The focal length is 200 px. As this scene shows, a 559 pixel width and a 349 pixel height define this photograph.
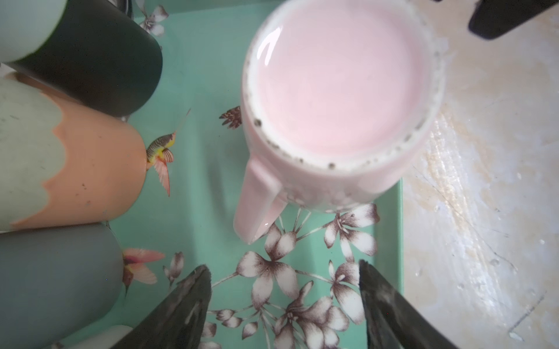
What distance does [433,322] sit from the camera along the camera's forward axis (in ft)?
0.421

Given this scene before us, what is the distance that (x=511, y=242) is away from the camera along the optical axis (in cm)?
12.7

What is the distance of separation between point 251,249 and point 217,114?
4.38 inches

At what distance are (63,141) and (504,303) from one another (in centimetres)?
28.9

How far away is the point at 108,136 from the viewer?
0.144 meters

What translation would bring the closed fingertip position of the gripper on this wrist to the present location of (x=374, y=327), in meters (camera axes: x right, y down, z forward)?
(0.039, 0.013, -0.013)

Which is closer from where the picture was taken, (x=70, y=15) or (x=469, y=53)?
(x=70, y=15)

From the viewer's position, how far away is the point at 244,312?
14.8cm

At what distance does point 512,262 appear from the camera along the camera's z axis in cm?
12.5

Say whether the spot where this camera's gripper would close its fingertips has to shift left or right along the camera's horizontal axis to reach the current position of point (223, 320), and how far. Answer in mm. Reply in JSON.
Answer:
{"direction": "left", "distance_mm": 45}

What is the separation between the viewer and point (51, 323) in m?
0.125

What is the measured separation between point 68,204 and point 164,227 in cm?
6.2

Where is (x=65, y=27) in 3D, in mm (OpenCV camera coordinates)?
(-141, -85, 127)

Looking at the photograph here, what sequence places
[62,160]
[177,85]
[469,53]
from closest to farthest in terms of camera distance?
[62,160] < [469,53] < [177,85]

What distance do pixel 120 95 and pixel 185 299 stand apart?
7.12 inches

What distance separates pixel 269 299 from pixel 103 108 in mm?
207

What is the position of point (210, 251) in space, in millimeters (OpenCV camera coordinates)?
(-58, 64, 158)

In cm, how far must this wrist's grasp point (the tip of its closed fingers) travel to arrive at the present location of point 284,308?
6.6

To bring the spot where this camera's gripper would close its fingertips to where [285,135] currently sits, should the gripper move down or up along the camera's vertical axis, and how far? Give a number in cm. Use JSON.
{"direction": "up", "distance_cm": 5.9}

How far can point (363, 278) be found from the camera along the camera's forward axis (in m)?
0.093

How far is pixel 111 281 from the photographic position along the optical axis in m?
0.158

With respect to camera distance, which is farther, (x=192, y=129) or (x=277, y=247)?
(x=192, y=129)

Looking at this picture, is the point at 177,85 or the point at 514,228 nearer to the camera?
the point at 514,228

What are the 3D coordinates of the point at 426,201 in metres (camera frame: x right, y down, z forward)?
(0.102, 0.023, 0.138)

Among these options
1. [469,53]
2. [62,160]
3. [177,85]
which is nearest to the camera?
[62,160]

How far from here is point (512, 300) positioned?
0.403 ft

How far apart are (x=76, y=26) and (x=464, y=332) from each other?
1.036ft
